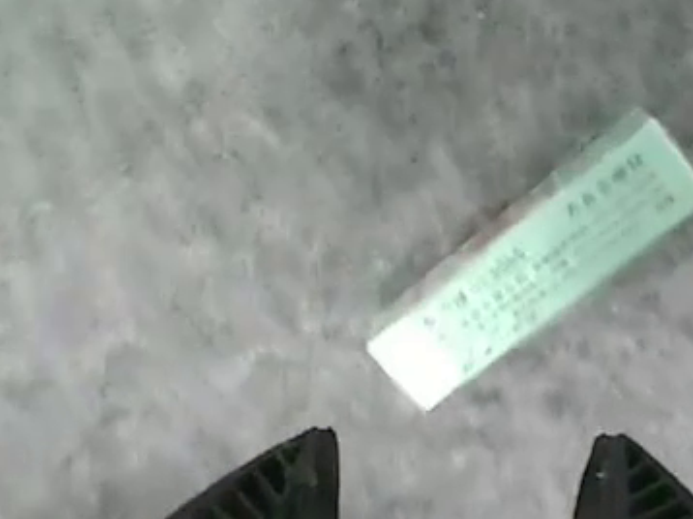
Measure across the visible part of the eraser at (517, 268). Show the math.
Physical size ≈ 6.0 cm
Edge pixels: (384, 371), (678, 147)
Apparent size = √((678 − 384)² + (371 − 147)²) = 370 px
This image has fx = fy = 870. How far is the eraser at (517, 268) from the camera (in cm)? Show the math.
Depth = focal length × physical size ÷ apparent size = 870 × 6.0 ÷ 370 = 14.1 cm
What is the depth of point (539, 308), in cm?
14.5
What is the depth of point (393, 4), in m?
0.150
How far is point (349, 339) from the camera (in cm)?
16.6
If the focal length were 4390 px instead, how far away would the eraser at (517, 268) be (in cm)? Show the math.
Depth = focal length × physical size ÷ apparent size = 4390 × 6.0 ÷ 370 = 71.2 cm
